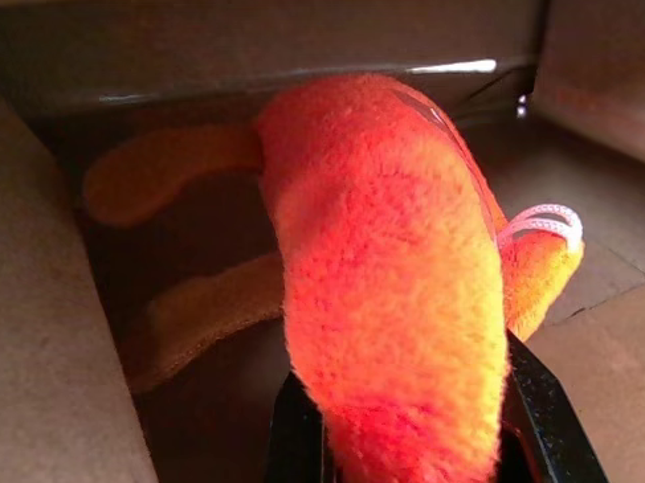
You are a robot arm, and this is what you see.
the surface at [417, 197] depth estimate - 73 mm
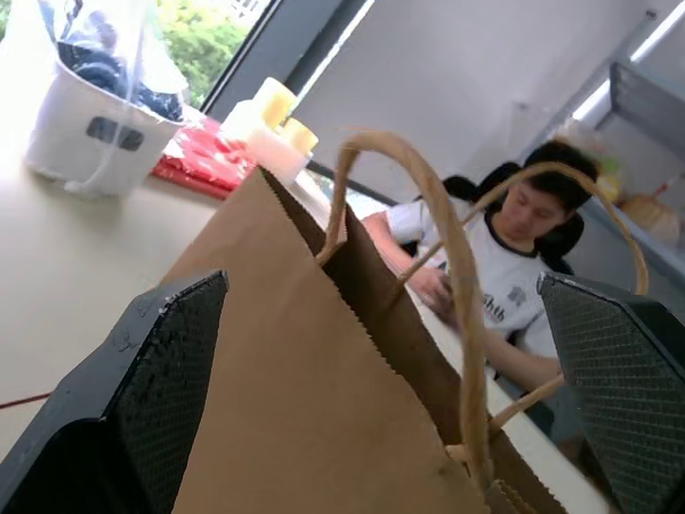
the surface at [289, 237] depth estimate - 178 mm
